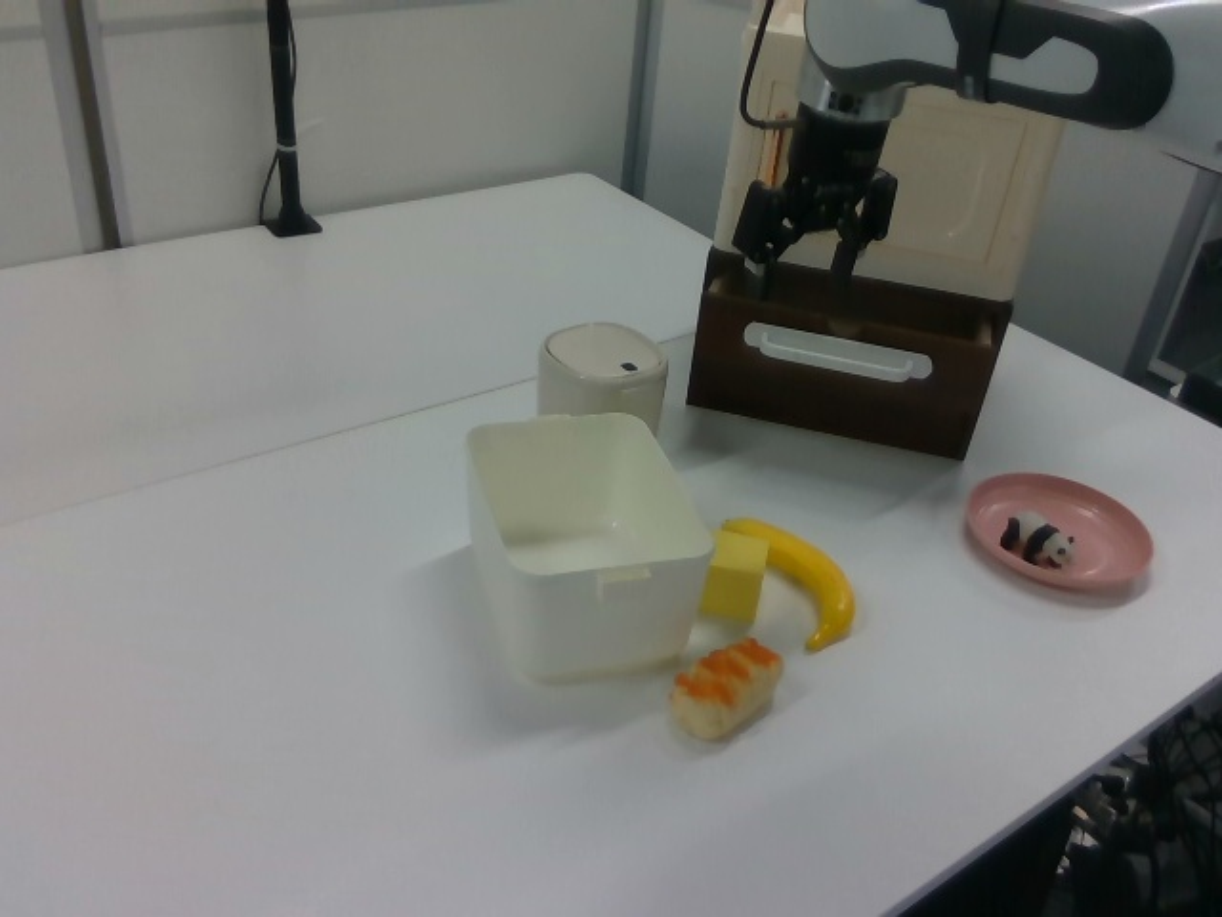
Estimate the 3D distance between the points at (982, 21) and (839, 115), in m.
0.229
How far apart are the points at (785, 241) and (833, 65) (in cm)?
21.7
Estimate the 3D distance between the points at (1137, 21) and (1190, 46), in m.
0.031
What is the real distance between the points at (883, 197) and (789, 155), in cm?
10.2
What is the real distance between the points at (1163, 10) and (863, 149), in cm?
30.5
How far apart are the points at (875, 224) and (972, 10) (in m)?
0.337
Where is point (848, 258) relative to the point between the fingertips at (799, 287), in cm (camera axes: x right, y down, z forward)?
4.4, -2.5, 0.0
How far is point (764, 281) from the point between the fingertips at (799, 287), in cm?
5.4
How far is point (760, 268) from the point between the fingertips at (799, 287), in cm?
6.3
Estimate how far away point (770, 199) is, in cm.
93.8
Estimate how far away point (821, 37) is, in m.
0.765
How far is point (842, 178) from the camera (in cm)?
93.3
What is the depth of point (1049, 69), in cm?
66.6
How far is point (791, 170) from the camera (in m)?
0.953
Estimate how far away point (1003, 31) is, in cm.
67.9
